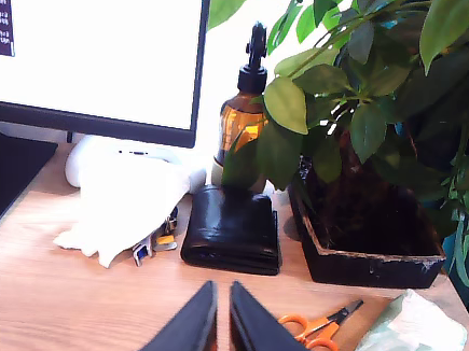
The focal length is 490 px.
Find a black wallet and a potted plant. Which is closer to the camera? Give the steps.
Black wallet: at (233, 222), depth ~ 49.6 cm
Potted plant: at (419, 90), depth ~ 35.3 cm
Compare the depths: 35.3 < 49.6
Answer: potted plant
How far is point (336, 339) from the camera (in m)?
0.41
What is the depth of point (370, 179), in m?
0.49
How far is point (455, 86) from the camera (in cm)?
35.4
